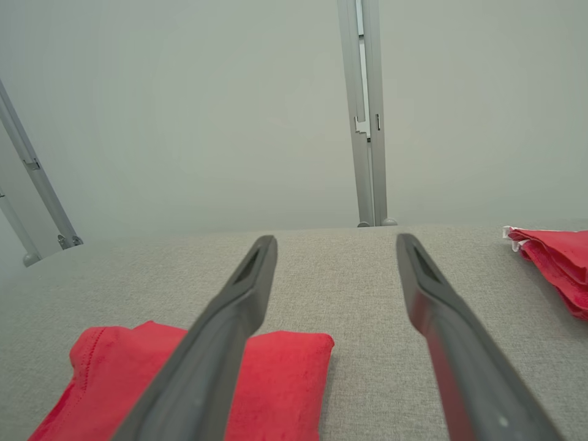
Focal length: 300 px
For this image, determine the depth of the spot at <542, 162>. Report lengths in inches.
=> 23.8 inches.
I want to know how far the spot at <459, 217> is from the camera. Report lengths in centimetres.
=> 70.7 centimetres.
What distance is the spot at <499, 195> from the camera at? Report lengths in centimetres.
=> 65.8 centimetres.
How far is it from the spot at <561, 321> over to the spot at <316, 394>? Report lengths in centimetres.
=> 22.4 centimetres.
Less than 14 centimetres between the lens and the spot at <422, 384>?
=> No.
